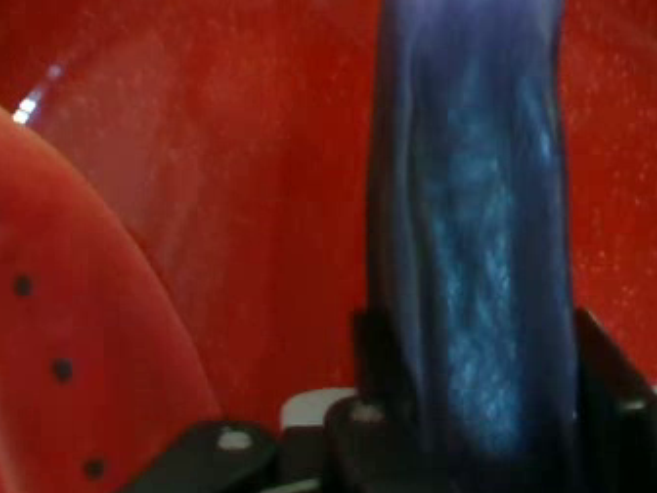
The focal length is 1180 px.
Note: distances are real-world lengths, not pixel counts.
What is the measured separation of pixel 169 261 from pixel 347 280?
4.1 cm

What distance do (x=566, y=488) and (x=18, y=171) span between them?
11.6 centimetres

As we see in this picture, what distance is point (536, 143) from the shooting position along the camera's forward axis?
6.32 inches

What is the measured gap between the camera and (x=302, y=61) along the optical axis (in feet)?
0.899

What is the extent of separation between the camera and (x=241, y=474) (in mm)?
128

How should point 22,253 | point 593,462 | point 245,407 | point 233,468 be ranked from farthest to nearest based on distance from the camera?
point 245,407
point 22,253
point 593,462
point 233,468

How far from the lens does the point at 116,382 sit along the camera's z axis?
8.67 inches

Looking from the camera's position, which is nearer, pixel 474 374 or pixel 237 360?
pixel 474 374

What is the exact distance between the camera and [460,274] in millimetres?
160

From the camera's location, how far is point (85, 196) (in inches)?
9.35

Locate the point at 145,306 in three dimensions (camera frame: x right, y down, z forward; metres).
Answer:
(-0.037, 0.012, 0.240)

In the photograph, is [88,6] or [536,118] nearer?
[536,118]

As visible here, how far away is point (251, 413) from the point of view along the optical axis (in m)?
0.262

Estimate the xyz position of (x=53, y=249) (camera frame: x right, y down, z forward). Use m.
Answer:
(-0.051, 0.001, 0.219)

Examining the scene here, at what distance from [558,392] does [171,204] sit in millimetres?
131

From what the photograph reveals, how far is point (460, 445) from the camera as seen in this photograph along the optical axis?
0.160m

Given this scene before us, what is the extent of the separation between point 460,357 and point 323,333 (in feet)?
0.352

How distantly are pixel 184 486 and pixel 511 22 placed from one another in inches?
3.02

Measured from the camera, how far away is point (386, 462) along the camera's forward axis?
0.407 feet

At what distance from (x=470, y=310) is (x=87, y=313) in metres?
0.088

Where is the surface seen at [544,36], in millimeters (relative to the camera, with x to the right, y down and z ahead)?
(29, -29, 162)

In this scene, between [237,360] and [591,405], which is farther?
[237,360]

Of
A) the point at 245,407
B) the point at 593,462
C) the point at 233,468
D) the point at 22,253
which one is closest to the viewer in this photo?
the point at 233,468
